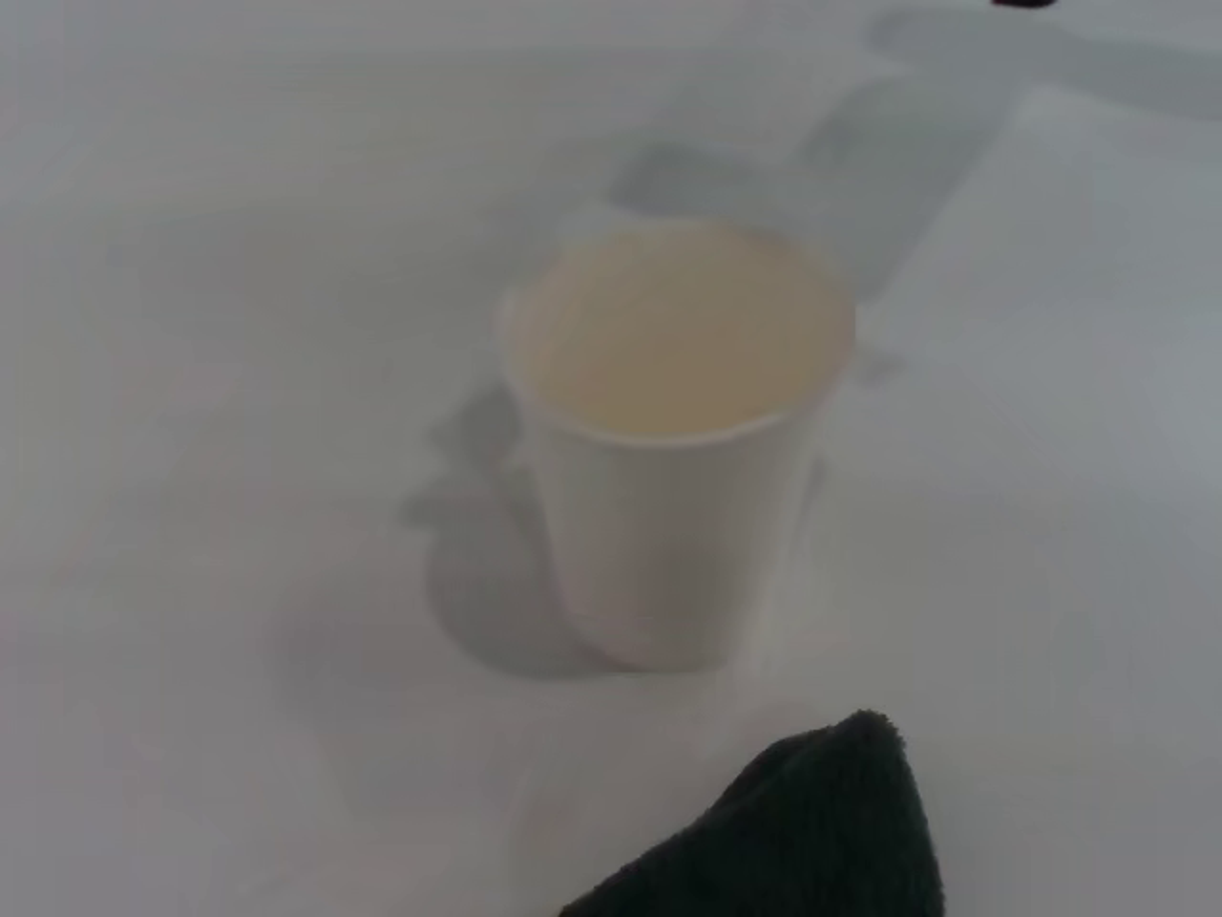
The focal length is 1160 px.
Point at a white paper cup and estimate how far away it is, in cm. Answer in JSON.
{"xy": [669, 524], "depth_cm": 22.3}
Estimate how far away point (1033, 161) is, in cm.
43.5
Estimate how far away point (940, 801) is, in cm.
24.3
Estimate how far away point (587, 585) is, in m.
0.253
